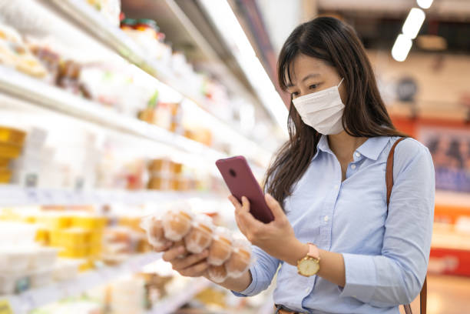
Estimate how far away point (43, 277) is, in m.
1.83
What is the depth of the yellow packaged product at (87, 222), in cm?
233.6
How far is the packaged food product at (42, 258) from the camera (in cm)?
188.5
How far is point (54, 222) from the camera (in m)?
2.24
